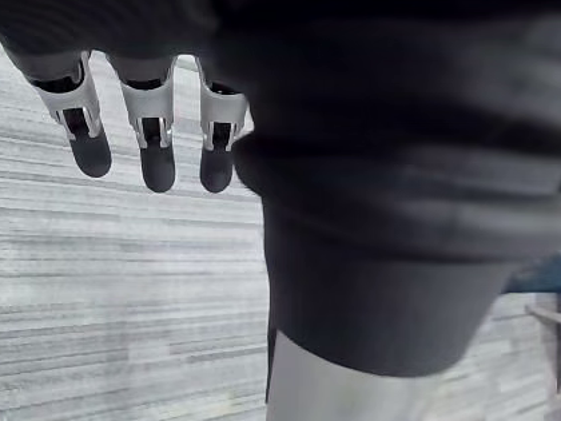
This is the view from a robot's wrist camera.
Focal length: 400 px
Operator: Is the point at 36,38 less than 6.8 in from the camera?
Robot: Yes
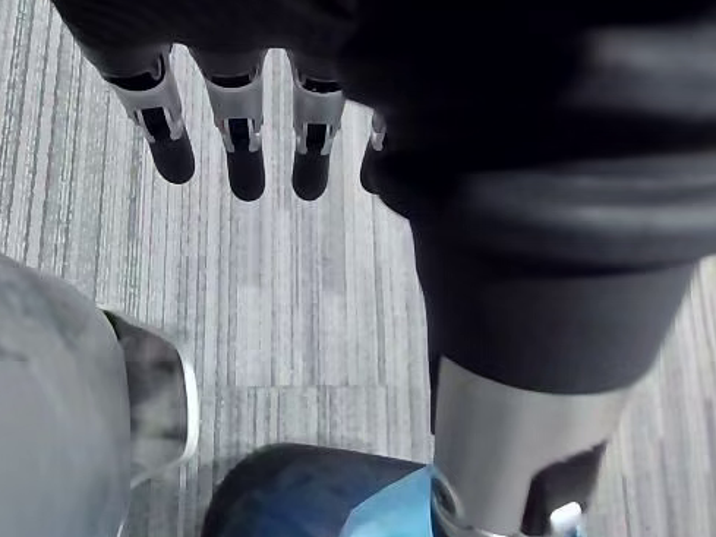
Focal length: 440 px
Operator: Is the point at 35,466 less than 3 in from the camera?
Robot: No
